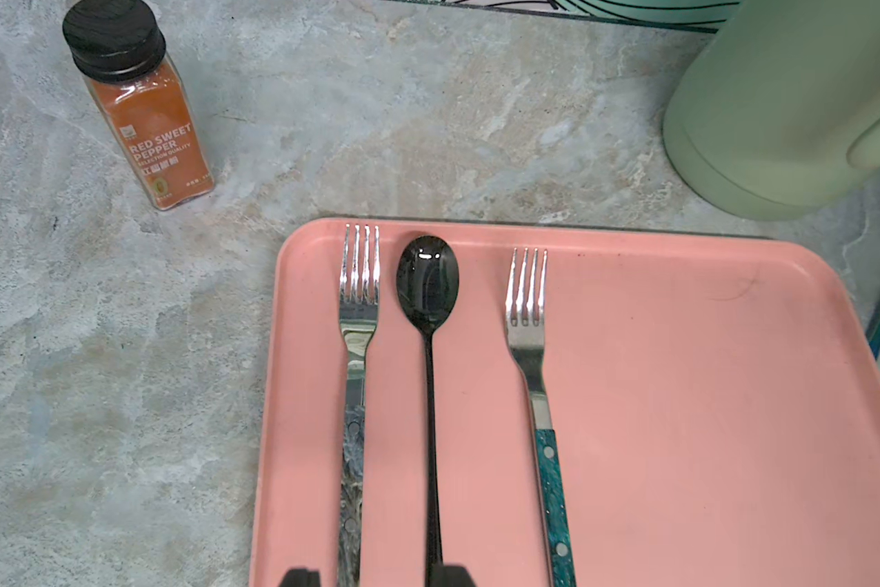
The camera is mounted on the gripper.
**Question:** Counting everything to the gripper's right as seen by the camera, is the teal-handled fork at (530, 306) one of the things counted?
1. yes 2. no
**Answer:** 1. yes

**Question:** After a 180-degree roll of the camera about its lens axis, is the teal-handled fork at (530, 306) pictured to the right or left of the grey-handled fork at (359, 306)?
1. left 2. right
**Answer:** 1. left

